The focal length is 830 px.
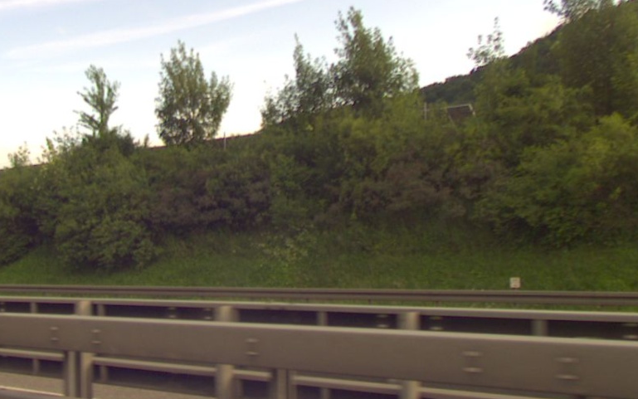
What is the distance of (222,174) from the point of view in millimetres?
33363

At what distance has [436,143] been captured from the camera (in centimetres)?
2973

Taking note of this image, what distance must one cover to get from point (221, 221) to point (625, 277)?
16028mm

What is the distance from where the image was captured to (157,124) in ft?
131

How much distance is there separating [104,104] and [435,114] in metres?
18.2

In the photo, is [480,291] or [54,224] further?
[54,224]

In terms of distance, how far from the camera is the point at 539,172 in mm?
29285

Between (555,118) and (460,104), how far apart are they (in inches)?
289

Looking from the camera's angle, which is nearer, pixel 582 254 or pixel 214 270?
pixel 582 254

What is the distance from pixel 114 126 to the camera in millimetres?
42780

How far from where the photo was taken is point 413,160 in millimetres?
29768

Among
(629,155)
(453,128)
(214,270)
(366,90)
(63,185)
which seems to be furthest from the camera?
(63,185)

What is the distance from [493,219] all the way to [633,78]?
21.1ft

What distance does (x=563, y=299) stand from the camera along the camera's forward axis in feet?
71.2

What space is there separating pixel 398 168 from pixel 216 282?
7.62 meters

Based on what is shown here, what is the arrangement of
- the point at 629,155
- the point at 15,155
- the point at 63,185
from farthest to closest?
the point at 15,155, the point at 63,185, the point at 629,155

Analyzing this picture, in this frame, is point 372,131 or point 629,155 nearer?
point 629,155

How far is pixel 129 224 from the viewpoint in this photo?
34489 mm

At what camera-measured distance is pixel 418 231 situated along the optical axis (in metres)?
29.0

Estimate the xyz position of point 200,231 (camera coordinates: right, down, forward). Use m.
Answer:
(-4.90, 1.25, 33.95)

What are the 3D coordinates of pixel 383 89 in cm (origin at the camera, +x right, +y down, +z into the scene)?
(237, -422, 3453)

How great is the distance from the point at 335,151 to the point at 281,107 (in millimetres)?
6554

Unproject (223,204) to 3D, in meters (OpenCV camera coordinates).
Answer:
(-3.88, 0.16, 33.46)
